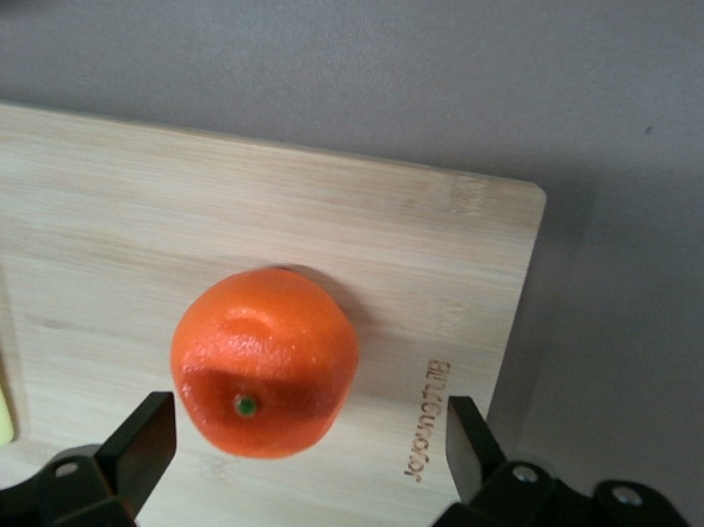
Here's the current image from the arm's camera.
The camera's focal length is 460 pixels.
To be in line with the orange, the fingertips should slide 0.017 m left.
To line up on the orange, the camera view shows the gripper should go up.
